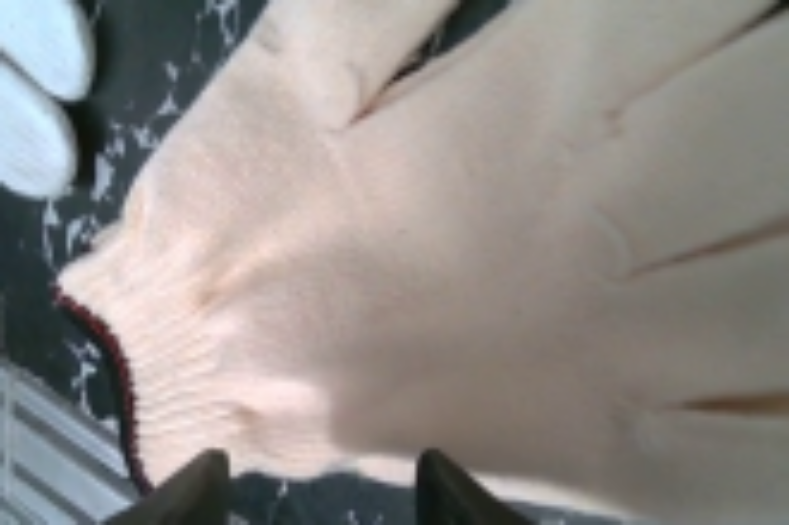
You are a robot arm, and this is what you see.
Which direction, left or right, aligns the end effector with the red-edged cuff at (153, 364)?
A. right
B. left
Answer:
B
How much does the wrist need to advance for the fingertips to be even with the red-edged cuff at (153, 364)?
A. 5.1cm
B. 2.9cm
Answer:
A
